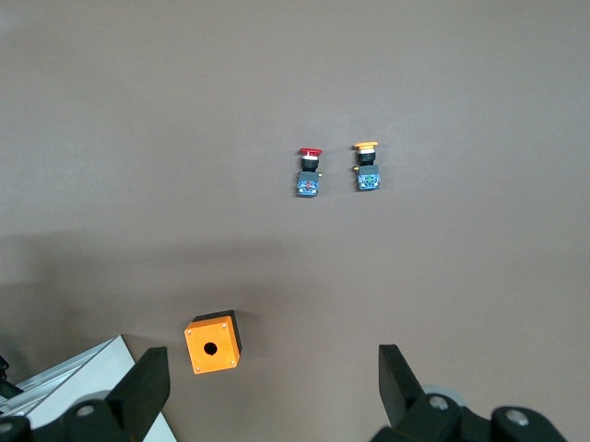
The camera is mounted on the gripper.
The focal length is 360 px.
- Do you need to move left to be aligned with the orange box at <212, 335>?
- yes
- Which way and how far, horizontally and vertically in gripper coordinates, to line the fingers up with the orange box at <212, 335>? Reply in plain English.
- Aligning the claw with the orange box at <212, 335> in the tool frame takes 12.1 cm to the left and 16.9 cm down.
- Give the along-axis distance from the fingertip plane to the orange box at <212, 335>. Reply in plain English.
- The approach-axis offset between the TCP and the orange box at <212, 335> is 39.2 cm.
